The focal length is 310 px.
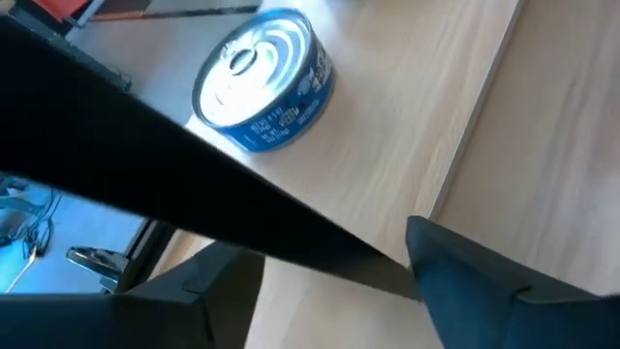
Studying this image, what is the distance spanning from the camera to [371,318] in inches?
6.57

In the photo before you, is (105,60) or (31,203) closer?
(31,203)

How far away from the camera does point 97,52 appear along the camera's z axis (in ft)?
10.629

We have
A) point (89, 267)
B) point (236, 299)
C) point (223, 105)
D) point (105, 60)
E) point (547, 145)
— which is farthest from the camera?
point (105, 60)

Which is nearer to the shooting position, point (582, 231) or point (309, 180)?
point (582, 231)

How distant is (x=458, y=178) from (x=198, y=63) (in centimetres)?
232.4

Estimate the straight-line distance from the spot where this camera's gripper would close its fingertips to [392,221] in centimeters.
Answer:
6.8

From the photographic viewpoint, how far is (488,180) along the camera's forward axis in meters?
0.168

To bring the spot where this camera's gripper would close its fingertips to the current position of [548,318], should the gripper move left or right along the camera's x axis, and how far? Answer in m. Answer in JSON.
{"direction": "right", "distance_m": 0.029}

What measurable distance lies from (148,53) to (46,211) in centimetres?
148.1

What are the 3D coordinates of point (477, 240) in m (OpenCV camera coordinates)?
(0.084, 0.032, 0.159)

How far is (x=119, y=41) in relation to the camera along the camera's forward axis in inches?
121.93

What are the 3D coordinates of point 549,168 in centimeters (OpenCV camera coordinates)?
(12.0, -0.5, 15.7)

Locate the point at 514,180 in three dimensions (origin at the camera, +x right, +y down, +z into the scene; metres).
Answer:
(0.106, 0.002, 0.162)

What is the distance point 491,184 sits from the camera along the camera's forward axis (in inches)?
6.55

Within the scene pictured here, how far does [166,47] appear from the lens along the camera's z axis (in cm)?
253.9

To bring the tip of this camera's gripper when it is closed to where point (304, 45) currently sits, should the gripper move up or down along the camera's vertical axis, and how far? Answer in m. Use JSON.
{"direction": "up", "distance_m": 0.093}

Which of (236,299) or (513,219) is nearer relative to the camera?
(236,299)

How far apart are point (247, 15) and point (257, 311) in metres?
2.305

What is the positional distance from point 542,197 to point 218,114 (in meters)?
0.182

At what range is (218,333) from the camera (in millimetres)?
65

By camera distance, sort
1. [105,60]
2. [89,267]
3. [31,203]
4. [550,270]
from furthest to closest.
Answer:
[105,60] > [31,203] > [89,267] > [550,270]

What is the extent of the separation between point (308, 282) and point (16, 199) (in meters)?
3.178

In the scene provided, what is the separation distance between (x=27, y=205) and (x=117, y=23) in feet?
6.876

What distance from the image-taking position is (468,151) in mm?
180

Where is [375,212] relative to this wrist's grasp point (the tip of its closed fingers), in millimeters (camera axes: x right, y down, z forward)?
(25, 1, 65)

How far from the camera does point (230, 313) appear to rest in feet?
0.236
